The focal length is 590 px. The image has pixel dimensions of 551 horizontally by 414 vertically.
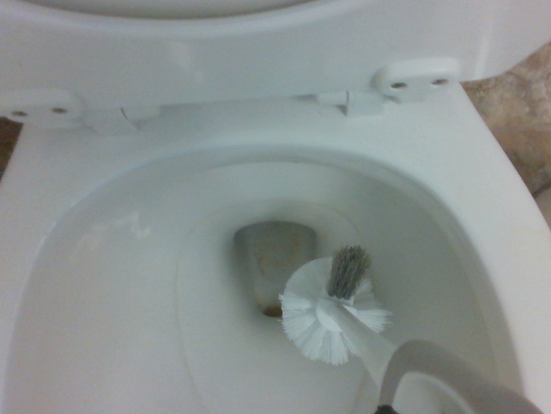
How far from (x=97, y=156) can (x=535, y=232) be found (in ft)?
0.81

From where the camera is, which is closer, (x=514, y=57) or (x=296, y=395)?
(x=514, y=57)

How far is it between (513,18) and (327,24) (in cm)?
7.7

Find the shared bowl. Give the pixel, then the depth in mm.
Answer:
[166, 305], 482 mm

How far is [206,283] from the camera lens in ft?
1.71

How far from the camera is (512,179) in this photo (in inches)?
12.89

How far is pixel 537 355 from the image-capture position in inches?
12.30

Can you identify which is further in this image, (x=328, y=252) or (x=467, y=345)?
(x=328, y=252)

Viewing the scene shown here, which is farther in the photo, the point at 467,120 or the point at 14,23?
the point at 467,120

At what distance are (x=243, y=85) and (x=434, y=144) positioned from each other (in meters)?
0.12

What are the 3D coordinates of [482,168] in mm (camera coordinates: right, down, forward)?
(115, -21, 329)

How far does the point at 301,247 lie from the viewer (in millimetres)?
606

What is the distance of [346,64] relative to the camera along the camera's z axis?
0.886ft

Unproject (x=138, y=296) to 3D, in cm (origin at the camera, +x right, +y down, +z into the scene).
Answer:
(-10.4, 6.8, 45.6)

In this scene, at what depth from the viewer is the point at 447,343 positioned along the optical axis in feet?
1.29

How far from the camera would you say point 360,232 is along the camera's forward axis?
483mm

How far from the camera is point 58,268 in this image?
35.8 centimetres

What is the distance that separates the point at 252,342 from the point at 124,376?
12.6 cm
